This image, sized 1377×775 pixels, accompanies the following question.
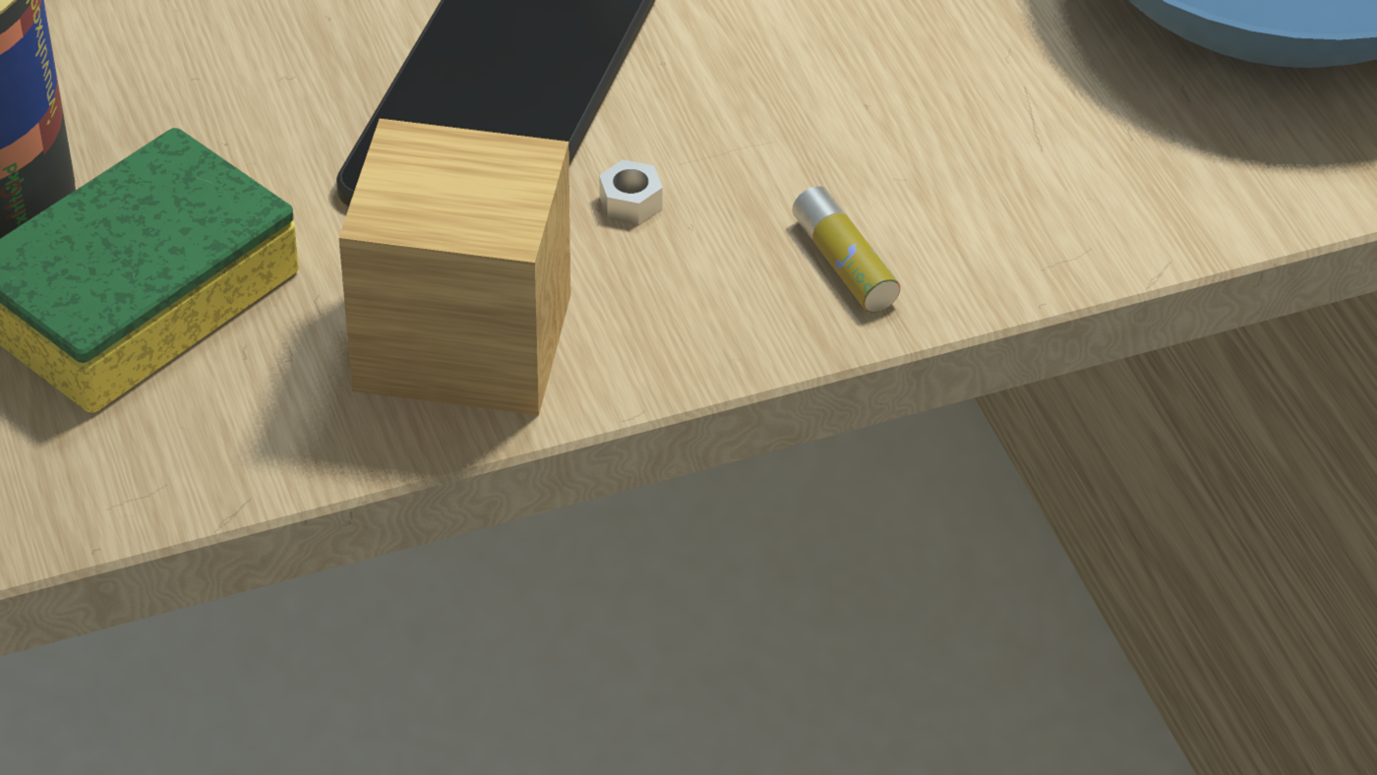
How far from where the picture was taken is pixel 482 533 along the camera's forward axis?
197.5cm

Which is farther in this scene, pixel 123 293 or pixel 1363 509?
pixel 1363 509

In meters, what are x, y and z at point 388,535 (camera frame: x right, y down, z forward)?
(-0.095, 0.047, 0.989)

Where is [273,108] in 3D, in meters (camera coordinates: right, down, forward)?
(-0.145, -0.098, 1.097)

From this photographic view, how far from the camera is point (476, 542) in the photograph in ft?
6.464

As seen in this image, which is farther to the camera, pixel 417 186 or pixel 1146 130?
pixel 1146 130

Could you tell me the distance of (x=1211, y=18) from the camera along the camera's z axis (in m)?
1.065

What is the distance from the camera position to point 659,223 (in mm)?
1060

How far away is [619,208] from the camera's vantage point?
1056 millimetres

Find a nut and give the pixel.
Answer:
(630, 181)

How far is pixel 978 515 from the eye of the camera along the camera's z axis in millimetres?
1993

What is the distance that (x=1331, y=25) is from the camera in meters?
1.131

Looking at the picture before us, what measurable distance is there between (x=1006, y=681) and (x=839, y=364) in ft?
3.006

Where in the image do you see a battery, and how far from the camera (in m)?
(846, 249), 1.034 m

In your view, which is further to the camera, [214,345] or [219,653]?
[219,653]

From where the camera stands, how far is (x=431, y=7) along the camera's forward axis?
1135 mm

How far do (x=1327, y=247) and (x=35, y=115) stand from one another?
0.431 metres

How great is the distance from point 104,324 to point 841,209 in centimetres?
24.7

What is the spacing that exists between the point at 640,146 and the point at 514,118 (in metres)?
0.045
